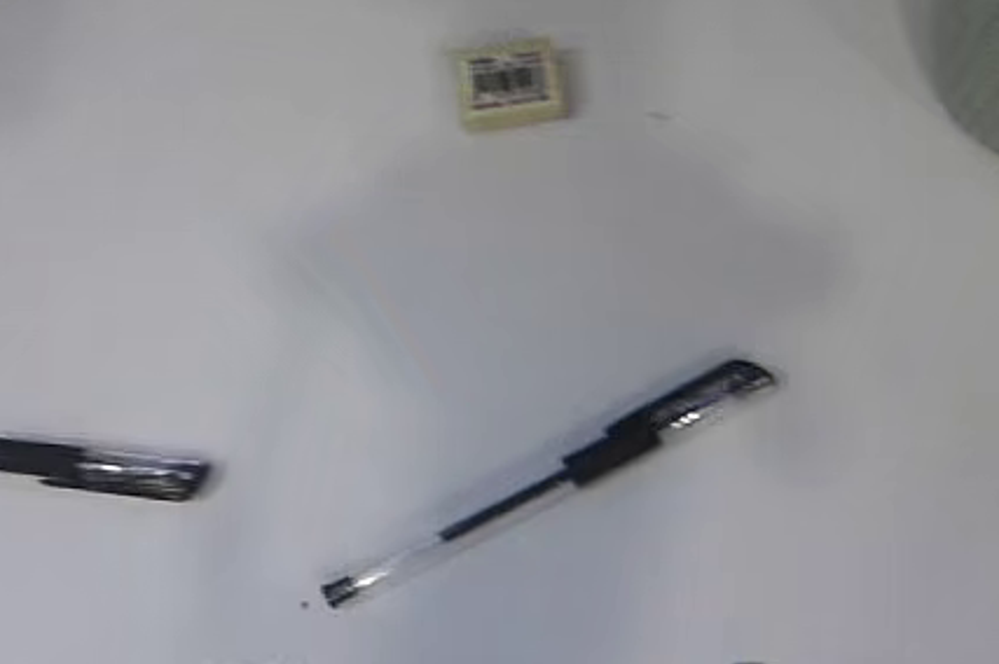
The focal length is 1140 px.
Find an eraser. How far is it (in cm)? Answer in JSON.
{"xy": [515, 78], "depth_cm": 35.5}
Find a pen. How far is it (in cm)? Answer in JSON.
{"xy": [548, 485], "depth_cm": 34.8}
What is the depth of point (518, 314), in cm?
35.8
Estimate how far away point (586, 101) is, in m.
0.364
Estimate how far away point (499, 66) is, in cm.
35.6
